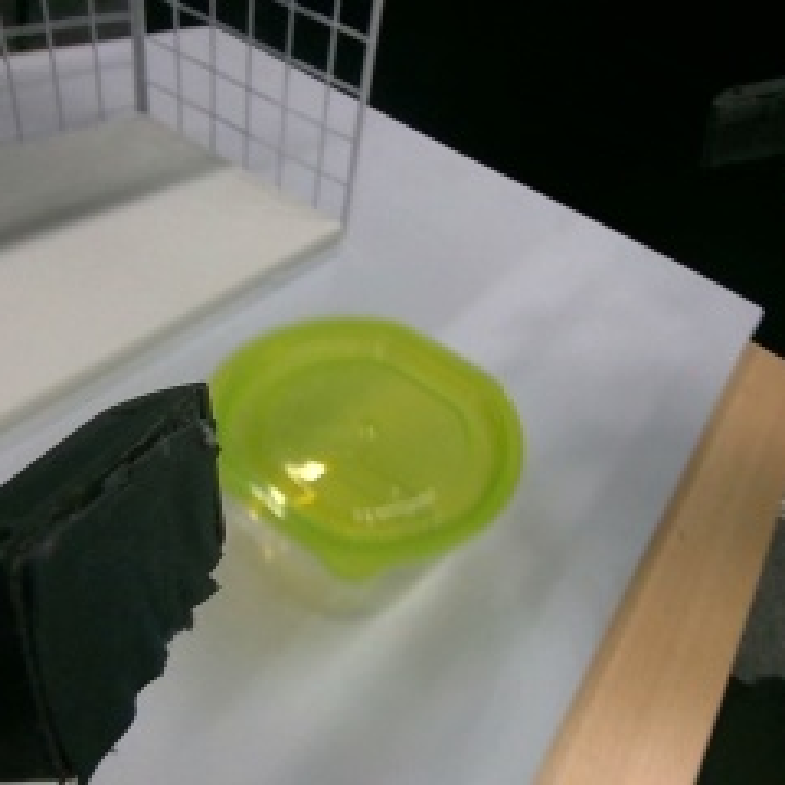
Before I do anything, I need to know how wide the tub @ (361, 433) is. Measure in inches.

4.1in.

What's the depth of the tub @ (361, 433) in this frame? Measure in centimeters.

23.7cm.

